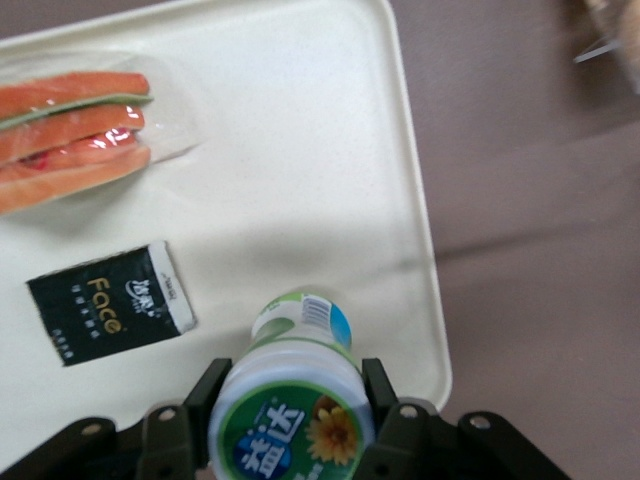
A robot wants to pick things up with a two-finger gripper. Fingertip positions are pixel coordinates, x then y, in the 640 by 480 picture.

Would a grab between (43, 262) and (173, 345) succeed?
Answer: Yes

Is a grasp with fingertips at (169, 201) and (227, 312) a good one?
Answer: No

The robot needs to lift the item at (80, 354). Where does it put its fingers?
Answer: [[101, 243], [129, 353]]

